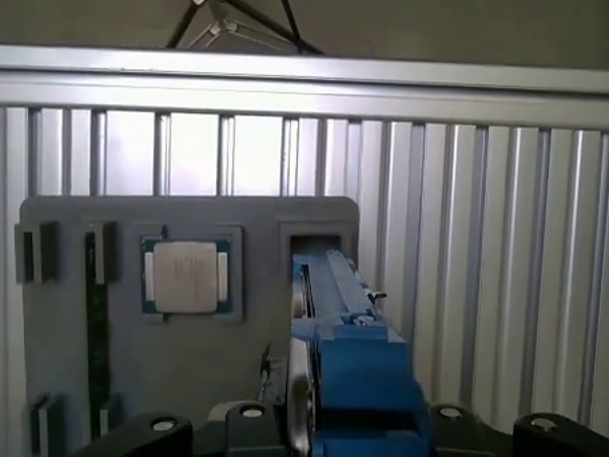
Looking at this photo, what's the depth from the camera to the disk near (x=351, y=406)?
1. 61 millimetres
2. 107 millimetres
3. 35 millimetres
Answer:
2
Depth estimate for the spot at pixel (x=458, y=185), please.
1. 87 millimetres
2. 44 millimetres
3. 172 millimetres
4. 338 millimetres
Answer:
4
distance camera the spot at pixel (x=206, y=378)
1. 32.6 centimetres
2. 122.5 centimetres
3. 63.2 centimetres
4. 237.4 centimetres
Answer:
1
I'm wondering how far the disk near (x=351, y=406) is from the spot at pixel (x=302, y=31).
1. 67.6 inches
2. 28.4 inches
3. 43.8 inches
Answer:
3
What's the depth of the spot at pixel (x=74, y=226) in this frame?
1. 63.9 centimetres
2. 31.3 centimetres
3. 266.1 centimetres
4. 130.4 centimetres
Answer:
2
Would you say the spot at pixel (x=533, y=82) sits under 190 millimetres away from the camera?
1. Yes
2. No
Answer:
2
